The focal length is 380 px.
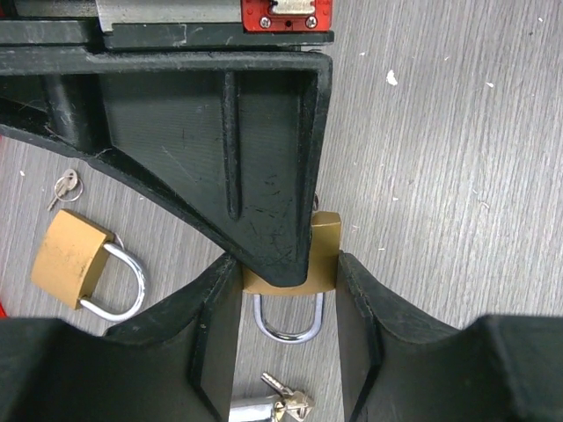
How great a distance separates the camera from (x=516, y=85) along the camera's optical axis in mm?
236

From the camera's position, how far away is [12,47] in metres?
0.079

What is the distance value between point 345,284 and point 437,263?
0.517 feet

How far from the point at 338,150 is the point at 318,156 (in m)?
0.165

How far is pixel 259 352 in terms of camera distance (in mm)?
273

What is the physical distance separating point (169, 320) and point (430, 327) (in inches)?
2.10

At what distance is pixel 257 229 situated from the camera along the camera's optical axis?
12.0cm

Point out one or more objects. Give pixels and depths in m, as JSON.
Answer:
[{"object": "brass padlock", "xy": [326, 251], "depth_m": 0.135}, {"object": "shackle", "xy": [288, 323], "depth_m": 0.268}]

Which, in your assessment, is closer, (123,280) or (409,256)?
(409,256)

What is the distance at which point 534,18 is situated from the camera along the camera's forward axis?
9.26 inches

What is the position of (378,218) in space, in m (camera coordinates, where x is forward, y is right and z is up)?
(0.255, 0.066, -0.005)

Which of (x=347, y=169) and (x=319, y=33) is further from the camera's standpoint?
(x=347, y=169)

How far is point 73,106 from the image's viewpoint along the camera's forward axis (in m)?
0.092

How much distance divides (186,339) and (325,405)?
0.223 metres

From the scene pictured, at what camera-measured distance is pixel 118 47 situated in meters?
0.079

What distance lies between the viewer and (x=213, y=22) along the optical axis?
0.078 metres

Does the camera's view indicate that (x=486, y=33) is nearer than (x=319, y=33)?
No

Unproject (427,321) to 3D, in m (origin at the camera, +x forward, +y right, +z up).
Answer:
(0.080, 0.031, -0.024)
